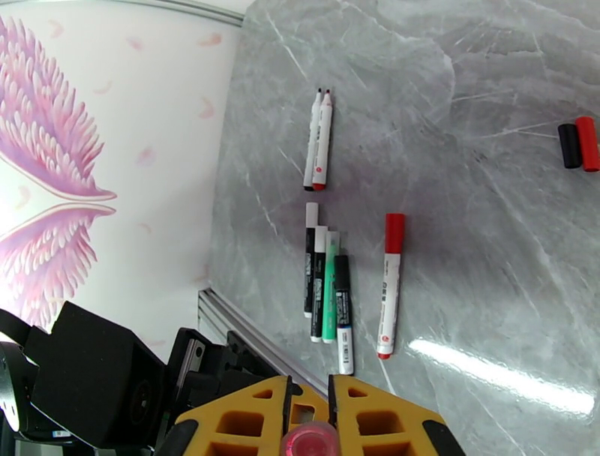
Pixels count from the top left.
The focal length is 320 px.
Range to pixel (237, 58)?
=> 0.656 metres
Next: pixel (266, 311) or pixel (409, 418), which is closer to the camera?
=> Pixel (409, 418)
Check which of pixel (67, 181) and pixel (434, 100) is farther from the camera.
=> Pixel (67, 181)
